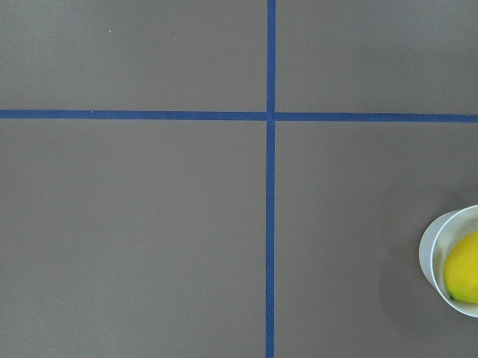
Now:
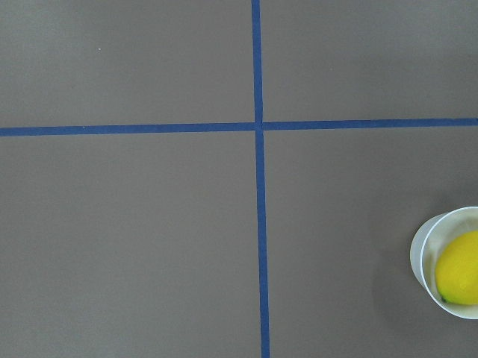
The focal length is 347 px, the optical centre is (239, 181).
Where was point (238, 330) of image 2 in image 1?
[243, 322]
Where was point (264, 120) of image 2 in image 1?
[275, 110]
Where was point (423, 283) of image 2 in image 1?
[432, 280]
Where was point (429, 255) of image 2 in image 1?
[439, 252]
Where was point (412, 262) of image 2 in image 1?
[421, 260]
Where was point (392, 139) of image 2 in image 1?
[405, 134]
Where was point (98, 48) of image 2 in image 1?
[109, 31]
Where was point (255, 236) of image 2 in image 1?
[262, 228]
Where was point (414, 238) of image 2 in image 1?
[423, 235]
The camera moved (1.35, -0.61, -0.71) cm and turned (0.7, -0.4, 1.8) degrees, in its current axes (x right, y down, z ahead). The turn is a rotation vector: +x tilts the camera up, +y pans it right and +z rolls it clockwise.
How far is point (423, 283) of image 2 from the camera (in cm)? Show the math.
In image 1: (432, 280)
Lens distortion: small
With the camera's turn undone = (432, 280) rotated by (-0.7, 0.4, -1.8) degrees = (439, 279)
Parallax in x = 439 − 423 = 16 px
Pixels from centre = 439 − 239 = 200 px
Depth = (focal length × move right − pixels from centre × move ahead) ÷ parallax = (347 × 1.35 − 200 × (-0.71)) ÷ 16 = (468.45 − (-142)) ÷ 16 = 610.45 ÷ 16 = 38.2 cm
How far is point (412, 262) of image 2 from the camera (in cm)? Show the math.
In image 1: (421, 260)
Lens distortion: small
With the camera's turn undone = (421, 260) rotated by (-0.7, 0.4, -1.8) degrees = (427, 259)
Parallax in x = 427 − 412 = 15 px
Pixels from centre = 427 − 239 = 188 px
Depth = (focal length × move right − pixels from centre × move ahead) ÷ parallax = (347 × 1.35 − 188 × (-0.71)) ÷ 15 = (468.45 − (-133.48)) ÷ 15 = 601.93 ÷ 15 = 40.1 cm
